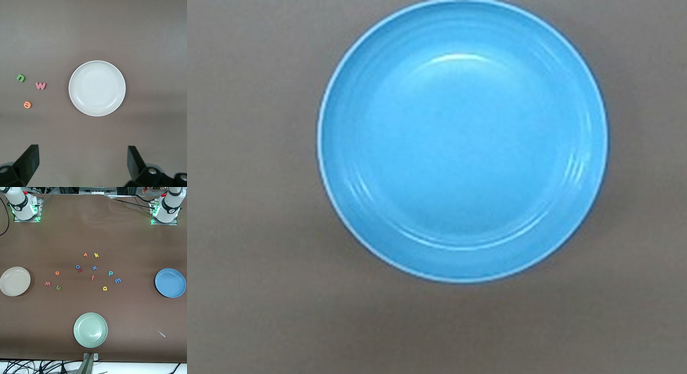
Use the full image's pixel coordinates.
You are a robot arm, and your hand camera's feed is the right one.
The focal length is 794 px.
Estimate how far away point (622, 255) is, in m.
0.57
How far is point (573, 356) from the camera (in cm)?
57.9
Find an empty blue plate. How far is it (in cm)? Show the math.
Position in the image: (463, 143)
Opposite edges: (318, 141), (608, 141)
Span in the image = 608 - 318 = 290 px
Actual span: about 19.7 cm
Distance = focal length * actual span / span in the image = 794 * 19.7 / 290 = 53.9 cm
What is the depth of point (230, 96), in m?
0.56
